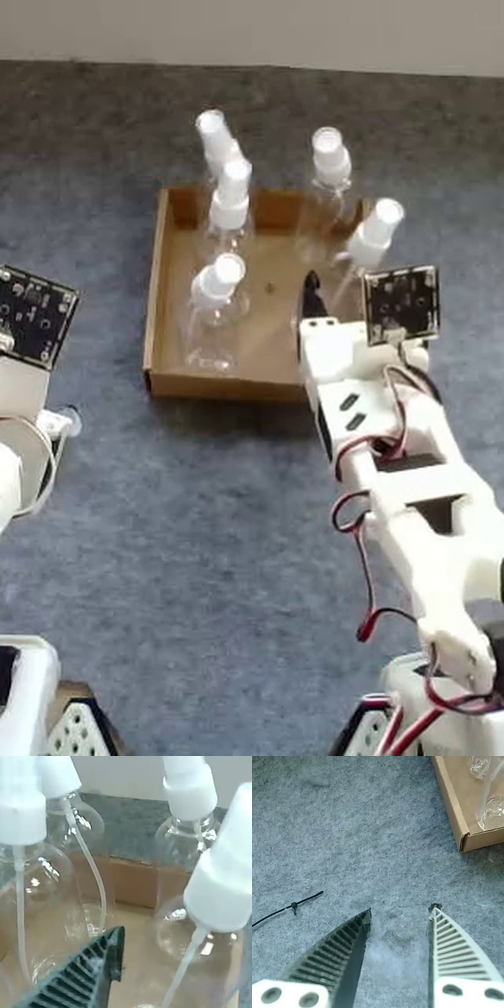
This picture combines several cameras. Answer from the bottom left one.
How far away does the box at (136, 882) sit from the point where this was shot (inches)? 10 in.
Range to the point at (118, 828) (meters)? 0.34 m.
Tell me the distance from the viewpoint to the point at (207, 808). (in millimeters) 148 mm.
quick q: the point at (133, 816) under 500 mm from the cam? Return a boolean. True
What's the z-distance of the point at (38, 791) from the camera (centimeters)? 13 cm.
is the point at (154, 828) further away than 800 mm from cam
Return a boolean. False
